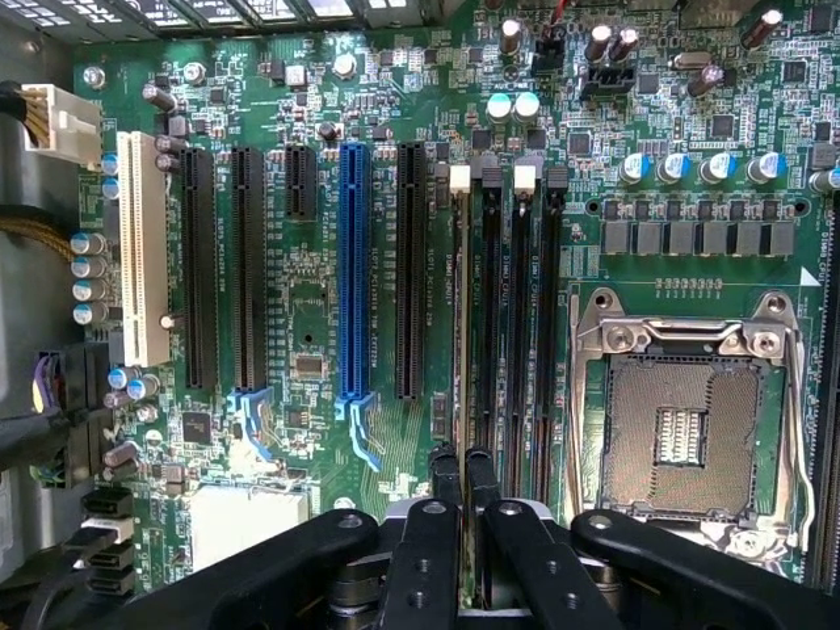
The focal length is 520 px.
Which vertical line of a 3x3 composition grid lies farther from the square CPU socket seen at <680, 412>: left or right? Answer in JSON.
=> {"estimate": "left"}
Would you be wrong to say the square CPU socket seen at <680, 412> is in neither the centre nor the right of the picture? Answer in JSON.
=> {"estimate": "yes"}
